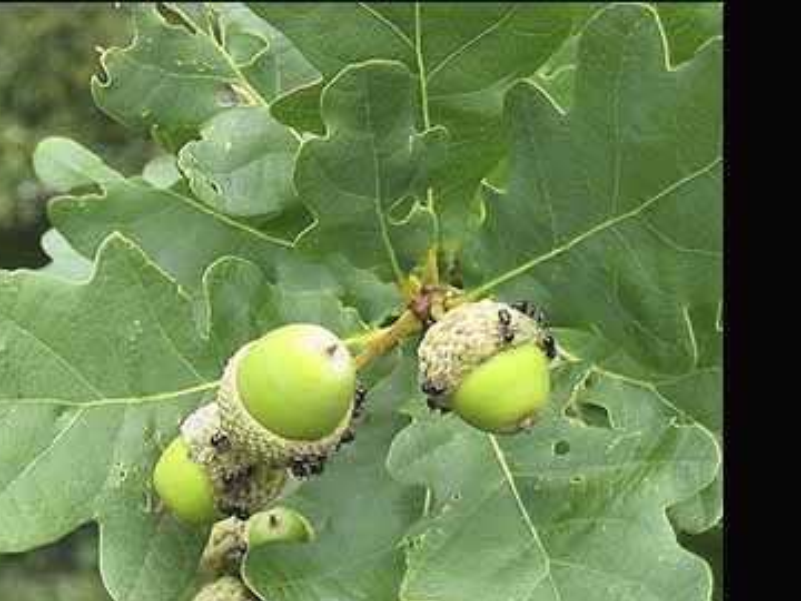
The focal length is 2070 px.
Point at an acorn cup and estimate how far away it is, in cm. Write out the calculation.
Pixel: (290, 399)
Edges: (265, 466), (319, 326)
Span in the image = √((319 − 265)² + (466 − 326)²) = 150 px
Physical span ≈ 1.8 cm
Depth = focal length × physical span ÷ span in the image = 2070 × 1.8 ÷ 150 = 24.8 cm
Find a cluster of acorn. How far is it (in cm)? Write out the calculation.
Pixel: (305, 430)
Edges: (190, 524), (541, 323)
Span in the image = √((541 − 190)² + (524 − 323)²) = 404 px
Physical span ≈ 4.9 cm
Depth = focal length × physical span ÷ span in the image = 2070 × 4.9 ÷ 404 = 25.1 cm
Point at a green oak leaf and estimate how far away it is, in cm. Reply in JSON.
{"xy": [67, 406], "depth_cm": 27.2}
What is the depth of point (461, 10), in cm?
25.5
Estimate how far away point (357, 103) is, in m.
0.255
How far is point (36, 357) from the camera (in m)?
0.271
